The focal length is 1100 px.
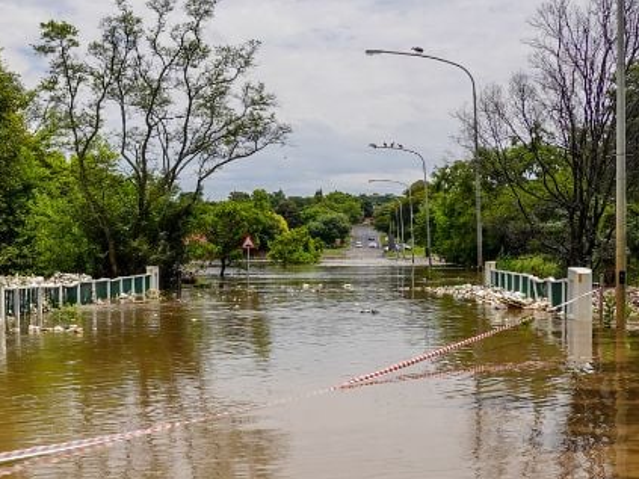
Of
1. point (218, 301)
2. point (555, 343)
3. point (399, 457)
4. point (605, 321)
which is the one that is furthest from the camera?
point (218, 301)

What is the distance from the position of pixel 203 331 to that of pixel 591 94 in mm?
16157

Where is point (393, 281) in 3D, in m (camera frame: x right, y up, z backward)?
(3.36, -2.05, -53.75)

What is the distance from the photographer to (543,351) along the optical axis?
19749mm

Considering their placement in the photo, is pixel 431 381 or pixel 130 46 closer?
pixel 431 381

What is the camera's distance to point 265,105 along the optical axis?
4824 centimetres

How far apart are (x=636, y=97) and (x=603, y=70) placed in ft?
10.4

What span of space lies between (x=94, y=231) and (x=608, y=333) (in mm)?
28938

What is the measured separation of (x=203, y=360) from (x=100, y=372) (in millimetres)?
2269

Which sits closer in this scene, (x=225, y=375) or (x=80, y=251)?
(x=225, y=375)

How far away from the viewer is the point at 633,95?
38716 millimetres

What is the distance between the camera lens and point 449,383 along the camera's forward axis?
15290mm

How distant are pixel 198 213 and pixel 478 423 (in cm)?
4098

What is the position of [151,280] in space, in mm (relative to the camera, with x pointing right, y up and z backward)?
(-6921, -1676, -45223)

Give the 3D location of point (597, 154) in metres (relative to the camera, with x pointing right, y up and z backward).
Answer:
(8.36, 2.54, -36.36)

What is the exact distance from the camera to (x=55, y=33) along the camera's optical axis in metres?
44.7

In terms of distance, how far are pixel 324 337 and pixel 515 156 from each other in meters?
32.2

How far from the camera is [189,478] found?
29.4 ft

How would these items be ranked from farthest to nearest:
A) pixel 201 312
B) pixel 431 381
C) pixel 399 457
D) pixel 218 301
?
pixel 218 301, pixel 201 312, pixel 431 381, pixel 399 457

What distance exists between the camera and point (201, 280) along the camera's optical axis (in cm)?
5948

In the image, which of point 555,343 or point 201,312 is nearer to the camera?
point 555,343

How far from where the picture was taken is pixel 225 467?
30.9 ft

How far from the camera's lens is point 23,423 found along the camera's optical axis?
11.8 metres
